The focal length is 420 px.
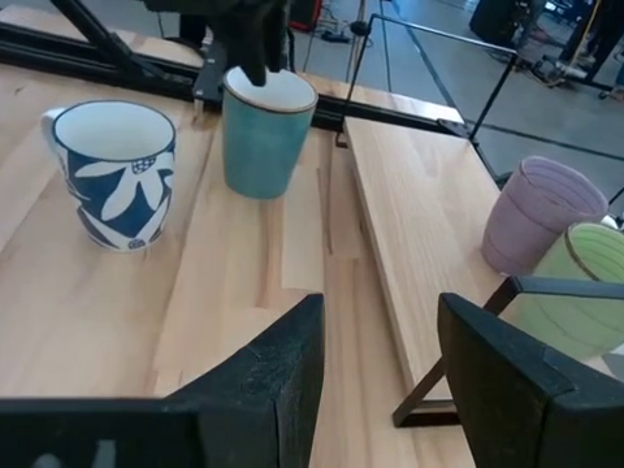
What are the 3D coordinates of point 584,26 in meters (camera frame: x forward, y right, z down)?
(3.487, 2.397, -1.826)

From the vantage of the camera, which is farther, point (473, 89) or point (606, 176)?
point (473, 89)

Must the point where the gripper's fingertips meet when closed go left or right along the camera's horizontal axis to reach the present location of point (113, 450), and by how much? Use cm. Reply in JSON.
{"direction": "left", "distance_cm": 3.7}

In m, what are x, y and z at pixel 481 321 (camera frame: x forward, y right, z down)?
(0.083, 0.035, 0.018)

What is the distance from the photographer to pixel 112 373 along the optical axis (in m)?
0.31

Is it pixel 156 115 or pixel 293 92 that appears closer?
pixel 156 115

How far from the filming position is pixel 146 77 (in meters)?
0.58

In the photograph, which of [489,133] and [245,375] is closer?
[245,375]

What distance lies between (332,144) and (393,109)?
0.17 m

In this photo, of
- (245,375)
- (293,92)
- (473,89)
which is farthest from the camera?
(473,89)

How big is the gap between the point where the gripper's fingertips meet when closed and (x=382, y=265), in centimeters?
28.7

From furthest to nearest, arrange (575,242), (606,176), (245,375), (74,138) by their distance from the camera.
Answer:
(606,176) > (74,138) > (575,242) > (245,375)

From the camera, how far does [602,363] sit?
1.163 ft

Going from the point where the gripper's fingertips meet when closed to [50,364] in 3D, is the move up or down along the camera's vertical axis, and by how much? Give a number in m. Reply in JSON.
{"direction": "down", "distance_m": 0.072}

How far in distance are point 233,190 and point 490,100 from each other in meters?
0.38

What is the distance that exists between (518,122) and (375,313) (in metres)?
3.12

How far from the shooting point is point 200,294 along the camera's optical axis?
37.7 cm

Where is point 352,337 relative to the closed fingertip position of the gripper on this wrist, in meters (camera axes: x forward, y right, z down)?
(0.269, 0.018, 0.074)

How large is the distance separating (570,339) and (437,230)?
0.563ft

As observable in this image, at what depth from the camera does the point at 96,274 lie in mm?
368

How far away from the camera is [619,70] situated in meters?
3.94

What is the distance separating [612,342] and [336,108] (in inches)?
19.53

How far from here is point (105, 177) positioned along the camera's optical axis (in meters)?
0.32

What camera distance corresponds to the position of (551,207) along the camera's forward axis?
0.34 metres

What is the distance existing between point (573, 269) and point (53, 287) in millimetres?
394

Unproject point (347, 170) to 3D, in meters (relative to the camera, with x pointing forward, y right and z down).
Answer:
(0.568, 0.050, -0.085)

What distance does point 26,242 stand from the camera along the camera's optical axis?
37.6 centimetres
